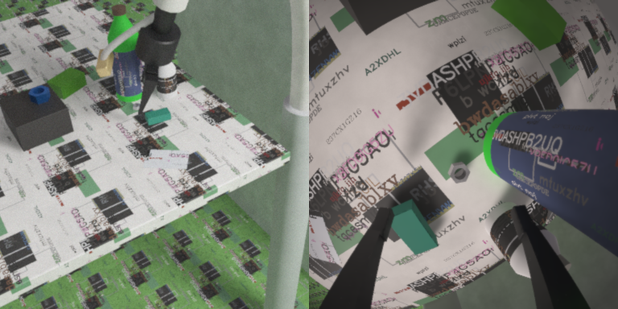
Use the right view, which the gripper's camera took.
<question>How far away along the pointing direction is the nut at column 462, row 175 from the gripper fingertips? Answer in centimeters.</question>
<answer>4.2 centimeters in the pointing direction.</answer>
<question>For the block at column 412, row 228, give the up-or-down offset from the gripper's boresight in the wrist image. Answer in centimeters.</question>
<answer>3.1 centimeters down relative to the gripper axis.</answer>
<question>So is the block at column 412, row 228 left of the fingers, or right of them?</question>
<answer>That's left.</answer>
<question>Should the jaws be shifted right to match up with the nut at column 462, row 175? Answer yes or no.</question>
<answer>yes</answer>
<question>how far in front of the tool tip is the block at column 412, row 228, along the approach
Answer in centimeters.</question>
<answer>Around 0.7 centimeters to go.</answer>
